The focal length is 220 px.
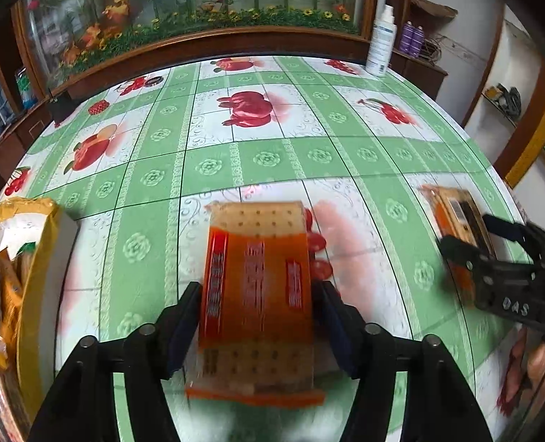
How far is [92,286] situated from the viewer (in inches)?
4.47

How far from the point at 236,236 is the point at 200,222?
0.038 meters

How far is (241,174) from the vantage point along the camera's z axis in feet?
0.563

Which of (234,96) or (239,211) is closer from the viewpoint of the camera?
(239,211)

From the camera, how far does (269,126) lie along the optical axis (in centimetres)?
21.2

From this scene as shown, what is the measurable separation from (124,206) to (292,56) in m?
0.430

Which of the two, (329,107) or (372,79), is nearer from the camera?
(329,107)

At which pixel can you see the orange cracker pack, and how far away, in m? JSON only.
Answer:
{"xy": [257, 279], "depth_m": 0.110}

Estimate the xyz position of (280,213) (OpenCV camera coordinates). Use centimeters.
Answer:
(0.5, -0.4, 13.5)

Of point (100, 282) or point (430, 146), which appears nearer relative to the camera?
point (100, 282)

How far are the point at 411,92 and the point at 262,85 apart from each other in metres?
0.301

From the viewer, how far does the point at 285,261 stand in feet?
0.385

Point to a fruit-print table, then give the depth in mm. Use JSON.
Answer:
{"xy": [256, 160], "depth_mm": 182}

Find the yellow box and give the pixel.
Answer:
(37, 279)

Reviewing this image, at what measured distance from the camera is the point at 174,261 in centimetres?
13.0

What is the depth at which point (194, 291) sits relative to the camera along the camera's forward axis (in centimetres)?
10.1

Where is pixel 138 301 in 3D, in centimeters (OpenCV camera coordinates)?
(-8.3, 5.0, 11.3)

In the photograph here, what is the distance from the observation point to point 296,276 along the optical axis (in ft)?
0.369

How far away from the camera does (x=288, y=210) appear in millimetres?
135

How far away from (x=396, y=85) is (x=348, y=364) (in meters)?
0.481
